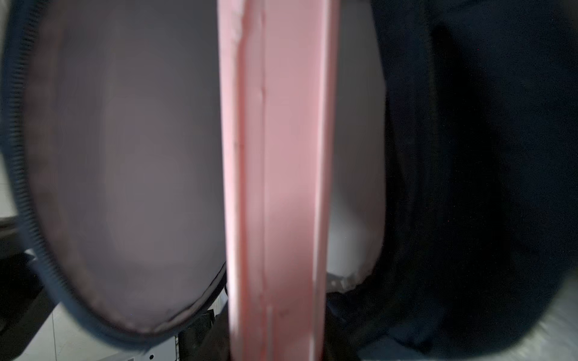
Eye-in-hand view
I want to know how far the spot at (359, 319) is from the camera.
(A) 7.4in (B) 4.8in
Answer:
(B)
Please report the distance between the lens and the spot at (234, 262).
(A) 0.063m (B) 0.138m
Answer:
(A)
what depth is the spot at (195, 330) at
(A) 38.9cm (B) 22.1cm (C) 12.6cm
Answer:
(A)
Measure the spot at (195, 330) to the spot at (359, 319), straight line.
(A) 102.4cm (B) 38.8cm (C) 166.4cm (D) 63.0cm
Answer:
(B)
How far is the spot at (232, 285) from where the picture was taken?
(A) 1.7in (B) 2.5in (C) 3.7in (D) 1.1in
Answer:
(B)
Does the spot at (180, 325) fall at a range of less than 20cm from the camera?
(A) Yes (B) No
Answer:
(A)
